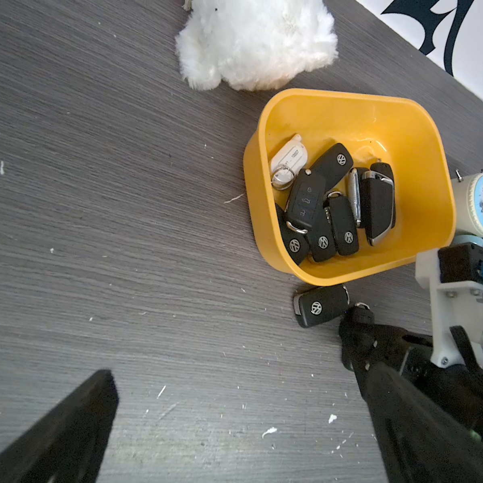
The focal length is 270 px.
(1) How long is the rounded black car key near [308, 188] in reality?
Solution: Roughly 2.6 in.
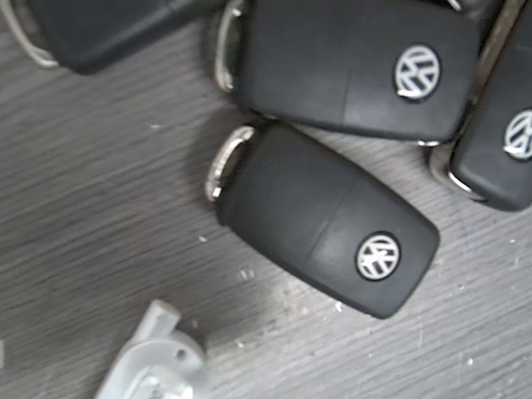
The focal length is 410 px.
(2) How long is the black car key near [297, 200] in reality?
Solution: Roughly 2.7 in.
